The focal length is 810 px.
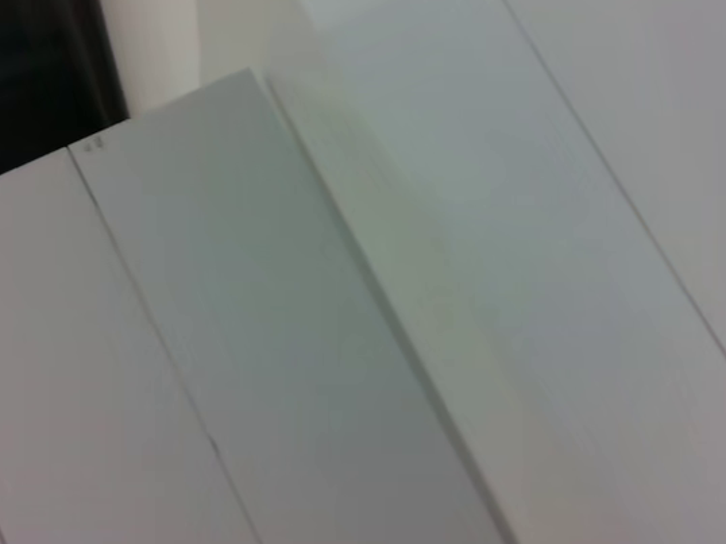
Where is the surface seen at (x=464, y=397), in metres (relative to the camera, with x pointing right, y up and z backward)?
(0.155, -0.191, -1.242)

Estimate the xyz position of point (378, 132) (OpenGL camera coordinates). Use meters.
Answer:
(0.019, 0.172, -1.005)

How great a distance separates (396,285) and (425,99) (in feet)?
1.735

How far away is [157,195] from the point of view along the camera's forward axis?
1.501 m

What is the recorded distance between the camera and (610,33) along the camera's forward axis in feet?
1.843

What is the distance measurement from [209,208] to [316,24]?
1.828 feet

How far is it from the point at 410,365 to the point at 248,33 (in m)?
0.663

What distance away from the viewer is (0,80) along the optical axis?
158.40 inches

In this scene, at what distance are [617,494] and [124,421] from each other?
0.881m

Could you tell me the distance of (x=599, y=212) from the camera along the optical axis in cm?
66.7

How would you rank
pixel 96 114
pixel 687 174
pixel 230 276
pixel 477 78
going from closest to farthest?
pixel 687 174, pixel 477 78, pixel 230 276, pixel 96 114

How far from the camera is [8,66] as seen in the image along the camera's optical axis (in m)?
3.983

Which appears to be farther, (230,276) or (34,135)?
(34,135)

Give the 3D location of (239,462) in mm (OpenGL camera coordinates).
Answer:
(-212, -327, -1413)

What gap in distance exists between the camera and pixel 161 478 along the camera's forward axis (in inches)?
55.55

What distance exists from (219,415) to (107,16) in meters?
2.127

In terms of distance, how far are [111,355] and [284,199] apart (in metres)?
0.412

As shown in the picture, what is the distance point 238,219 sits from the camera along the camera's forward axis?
4.891 ft

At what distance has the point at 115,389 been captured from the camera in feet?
4.719

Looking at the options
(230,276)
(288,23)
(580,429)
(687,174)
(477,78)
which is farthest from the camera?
(230,276)

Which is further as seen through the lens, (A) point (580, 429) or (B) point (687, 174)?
(A) point (580, 429)

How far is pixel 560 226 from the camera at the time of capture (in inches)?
28.70

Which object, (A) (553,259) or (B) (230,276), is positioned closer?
(A) (553,259)
